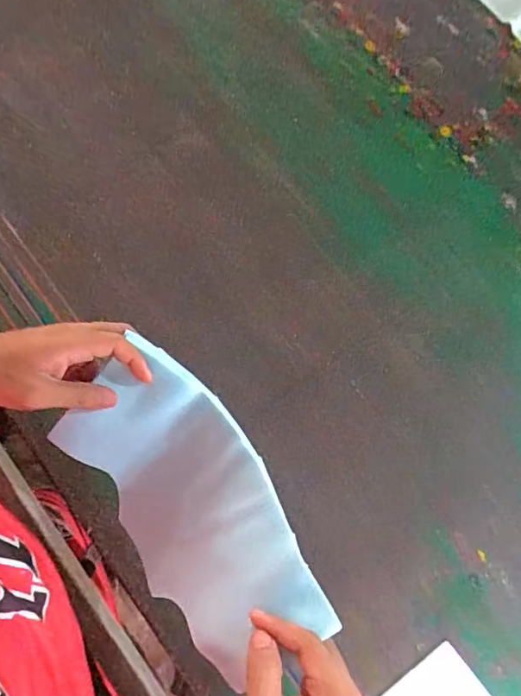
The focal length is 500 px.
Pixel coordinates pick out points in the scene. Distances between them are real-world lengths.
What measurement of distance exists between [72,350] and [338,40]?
0.549 m

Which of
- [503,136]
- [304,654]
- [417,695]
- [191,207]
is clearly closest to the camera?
[304,654]

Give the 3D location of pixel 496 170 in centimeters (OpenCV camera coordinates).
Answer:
(29.4, -21.5, 63.9)

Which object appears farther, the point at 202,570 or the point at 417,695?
the point at 417,695

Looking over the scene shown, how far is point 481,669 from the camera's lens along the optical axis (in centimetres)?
48.8

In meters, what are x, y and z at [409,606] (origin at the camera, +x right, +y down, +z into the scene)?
(0.161, 0.281, 0.512)

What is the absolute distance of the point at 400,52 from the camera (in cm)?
67.5

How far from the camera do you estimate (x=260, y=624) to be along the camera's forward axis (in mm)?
354

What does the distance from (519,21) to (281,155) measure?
1.125 feet

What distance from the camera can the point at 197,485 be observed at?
458mm

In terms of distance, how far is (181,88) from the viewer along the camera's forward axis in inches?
25.73

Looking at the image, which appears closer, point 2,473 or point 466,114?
point 2,473

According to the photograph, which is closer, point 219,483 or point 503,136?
point 219,483

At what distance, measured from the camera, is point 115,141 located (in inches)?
29.41

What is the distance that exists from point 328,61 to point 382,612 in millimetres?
676

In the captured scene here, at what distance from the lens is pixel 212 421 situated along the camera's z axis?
461mm

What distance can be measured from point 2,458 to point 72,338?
213 millimetres

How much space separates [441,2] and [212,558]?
2.427 feet

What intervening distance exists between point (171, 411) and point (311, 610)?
21.0cm

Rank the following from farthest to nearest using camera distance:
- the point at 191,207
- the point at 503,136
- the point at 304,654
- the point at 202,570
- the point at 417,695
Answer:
the point at 191,207 > the point at 503,136 > the point at 417,695 > the point at 202,570 > the point at 304,654

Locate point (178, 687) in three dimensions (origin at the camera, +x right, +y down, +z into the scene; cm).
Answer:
(-8.8, 36.7, 50.9)

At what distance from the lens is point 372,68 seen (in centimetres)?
68.1

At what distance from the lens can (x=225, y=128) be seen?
0.678m
